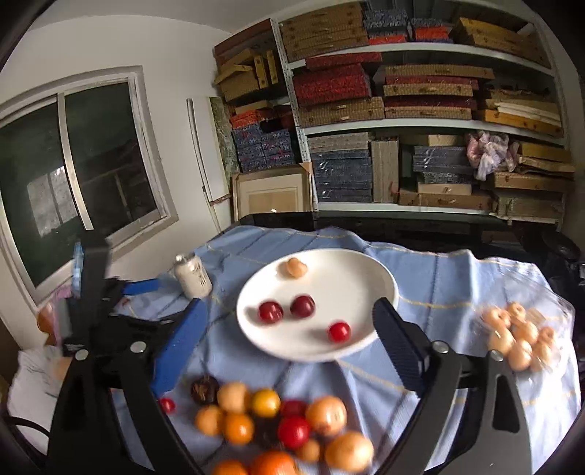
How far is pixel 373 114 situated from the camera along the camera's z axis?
1.080m

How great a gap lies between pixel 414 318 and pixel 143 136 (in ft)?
5.488

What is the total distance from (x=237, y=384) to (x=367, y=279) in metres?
0.273

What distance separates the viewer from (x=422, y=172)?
3.631 feet

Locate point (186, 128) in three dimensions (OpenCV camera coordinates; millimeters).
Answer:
(-740, -804, 1362)

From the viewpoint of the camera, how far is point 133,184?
1203mm

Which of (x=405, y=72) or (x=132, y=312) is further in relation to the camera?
(x=405, y=72)

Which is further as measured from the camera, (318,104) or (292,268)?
(318,104)

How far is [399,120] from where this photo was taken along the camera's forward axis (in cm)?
103.1

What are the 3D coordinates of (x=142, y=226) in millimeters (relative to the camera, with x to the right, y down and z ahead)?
(-978, -86, 1270)

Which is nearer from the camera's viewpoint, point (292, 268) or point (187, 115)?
point (292, 268)

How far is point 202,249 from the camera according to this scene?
0.664m

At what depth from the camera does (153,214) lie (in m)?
1.344

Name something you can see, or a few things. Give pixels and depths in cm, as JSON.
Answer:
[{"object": "white plate", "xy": [351, 278], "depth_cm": 40.0}, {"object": "white jar", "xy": [193, 280], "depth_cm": 42.2}]

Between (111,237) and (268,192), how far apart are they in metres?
1.123

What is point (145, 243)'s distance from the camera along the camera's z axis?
1.201 metres

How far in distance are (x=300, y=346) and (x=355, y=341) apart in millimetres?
76

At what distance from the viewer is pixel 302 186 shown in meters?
1.446
